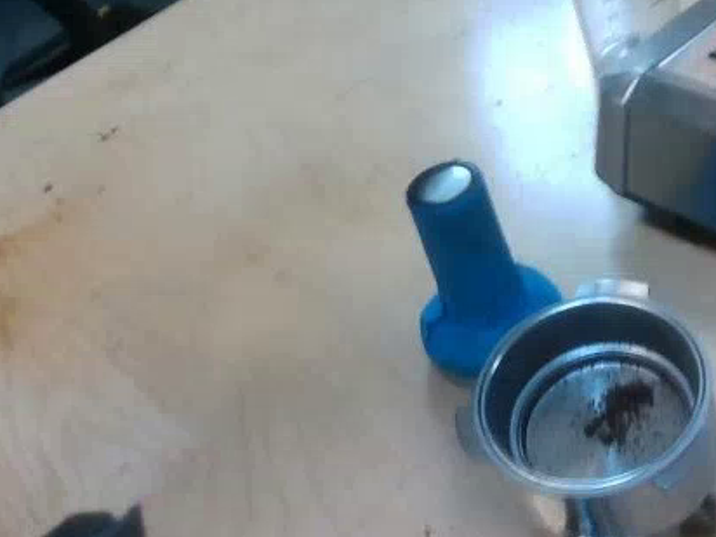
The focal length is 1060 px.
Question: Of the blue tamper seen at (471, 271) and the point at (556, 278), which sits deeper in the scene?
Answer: the point at (556, 278)

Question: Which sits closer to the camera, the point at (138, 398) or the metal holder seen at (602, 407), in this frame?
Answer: the metal holder seen at (602, 407)

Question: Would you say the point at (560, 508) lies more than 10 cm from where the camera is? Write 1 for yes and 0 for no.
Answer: 1

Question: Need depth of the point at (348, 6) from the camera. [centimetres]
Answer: 60.7 cm

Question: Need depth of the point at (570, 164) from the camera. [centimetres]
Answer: 43.0 cm

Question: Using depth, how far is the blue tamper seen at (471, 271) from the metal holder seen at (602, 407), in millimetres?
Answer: 69 mm

